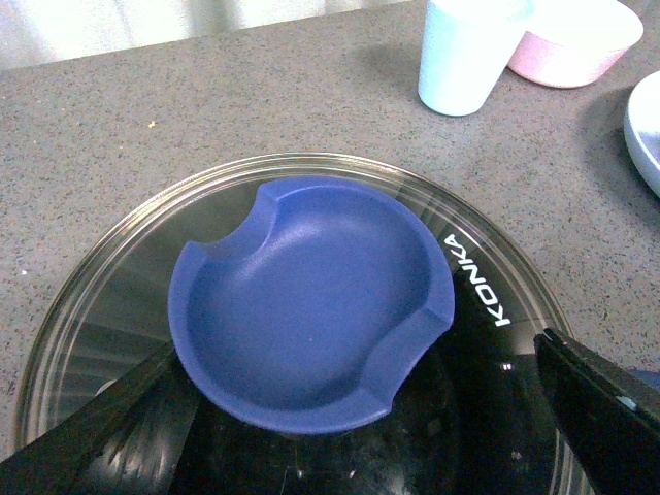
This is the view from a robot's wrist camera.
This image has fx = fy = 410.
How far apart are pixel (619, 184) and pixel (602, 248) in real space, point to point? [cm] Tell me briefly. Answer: roughly 7.1 cm
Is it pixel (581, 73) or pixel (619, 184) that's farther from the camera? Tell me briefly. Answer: That's pixel (581, 73).
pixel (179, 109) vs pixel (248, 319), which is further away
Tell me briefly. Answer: It's pixel (179, 109).
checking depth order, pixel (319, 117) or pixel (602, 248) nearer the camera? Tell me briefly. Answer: Pixel (602, 248) is closer.
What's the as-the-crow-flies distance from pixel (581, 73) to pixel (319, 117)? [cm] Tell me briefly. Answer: Roughly 23.3 cm in a straight line.
